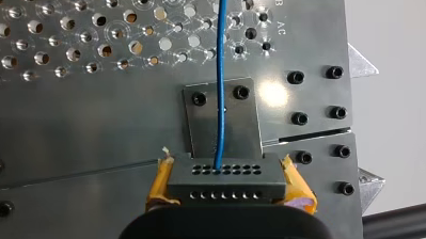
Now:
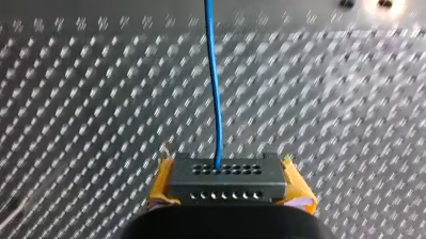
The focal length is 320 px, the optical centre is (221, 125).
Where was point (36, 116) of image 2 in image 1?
out of view
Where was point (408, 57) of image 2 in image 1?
out of view
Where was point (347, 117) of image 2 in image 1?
out of view
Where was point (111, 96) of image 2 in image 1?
out of view
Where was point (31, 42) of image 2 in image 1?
out of view
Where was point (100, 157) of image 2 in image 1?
out of view
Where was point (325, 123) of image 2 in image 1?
out of view
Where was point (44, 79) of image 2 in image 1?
out of view
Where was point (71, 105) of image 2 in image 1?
out of view
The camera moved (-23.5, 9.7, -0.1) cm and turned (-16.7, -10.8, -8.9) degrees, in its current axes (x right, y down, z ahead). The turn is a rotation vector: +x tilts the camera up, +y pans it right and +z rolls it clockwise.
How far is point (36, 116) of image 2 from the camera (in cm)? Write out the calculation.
Match in image 1: out of view, so can't triangulate
Estimated depth ~ 32.6 cm
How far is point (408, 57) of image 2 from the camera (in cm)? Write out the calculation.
Match in image 1: out of view, so can't triangulate
Estimated depth ~ 27.4 cm
